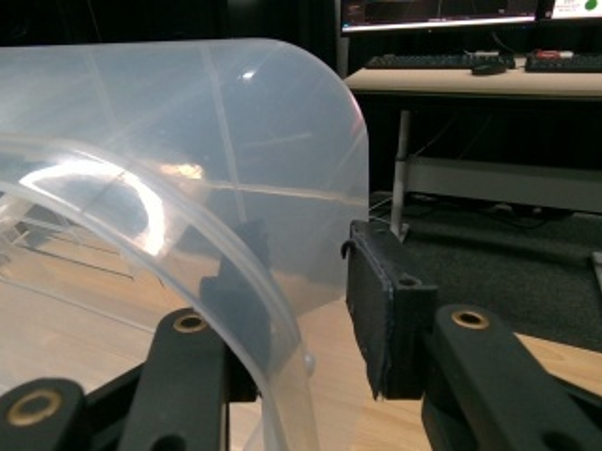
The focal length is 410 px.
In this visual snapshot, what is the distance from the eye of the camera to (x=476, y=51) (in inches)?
55.79

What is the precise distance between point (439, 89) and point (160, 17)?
1244 mm

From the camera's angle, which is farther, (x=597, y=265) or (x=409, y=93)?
(x=597, y=265)

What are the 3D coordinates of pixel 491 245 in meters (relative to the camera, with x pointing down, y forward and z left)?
(0.082, 1.740, -0.786)

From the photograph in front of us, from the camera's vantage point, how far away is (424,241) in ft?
5.835

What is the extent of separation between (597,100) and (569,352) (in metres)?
0.710

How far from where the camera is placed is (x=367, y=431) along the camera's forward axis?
1.077ft

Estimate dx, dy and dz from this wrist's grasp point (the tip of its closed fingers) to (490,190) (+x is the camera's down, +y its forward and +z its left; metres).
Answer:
(-0.140, 1.472, -0.707)

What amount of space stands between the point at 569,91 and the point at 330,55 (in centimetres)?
107.4

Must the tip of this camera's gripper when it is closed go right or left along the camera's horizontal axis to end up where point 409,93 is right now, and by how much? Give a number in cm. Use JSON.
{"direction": "right", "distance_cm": 25.8}

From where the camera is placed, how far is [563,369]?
15.00 inches

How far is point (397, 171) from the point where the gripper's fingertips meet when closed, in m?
1.579

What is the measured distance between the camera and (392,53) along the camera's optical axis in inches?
62.16

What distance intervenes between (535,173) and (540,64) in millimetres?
469

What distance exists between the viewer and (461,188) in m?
1.621

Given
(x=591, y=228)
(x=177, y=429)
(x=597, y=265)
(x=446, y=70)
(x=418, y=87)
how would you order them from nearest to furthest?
(x=177, y=429)
(x=418, y=87)
(x=446, y=70)
(x=597, y=265)
(x=591, y=228)

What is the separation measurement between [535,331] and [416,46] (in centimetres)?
104.6

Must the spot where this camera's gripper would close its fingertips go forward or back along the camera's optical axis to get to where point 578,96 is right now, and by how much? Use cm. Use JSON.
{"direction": "forward", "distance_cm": 77.9}

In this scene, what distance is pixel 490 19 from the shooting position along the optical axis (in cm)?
129.1

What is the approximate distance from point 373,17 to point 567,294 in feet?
3.796

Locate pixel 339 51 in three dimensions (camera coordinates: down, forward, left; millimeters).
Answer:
(-724, 1710, -158)

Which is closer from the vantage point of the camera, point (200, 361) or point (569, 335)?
point (200, 361)

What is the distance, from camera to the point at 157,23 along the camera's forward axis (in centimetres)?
166.3

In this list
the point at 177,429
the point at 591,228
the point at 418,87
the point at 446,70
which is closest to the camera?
the point at 177,429

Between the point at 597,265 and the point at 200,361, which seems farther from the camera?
the point at 597,265

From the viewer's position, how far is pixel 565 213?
1893mm

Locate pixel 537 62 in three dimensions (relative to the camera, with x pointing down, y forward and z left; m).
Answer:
(-0.452, 1.174, -0.653)
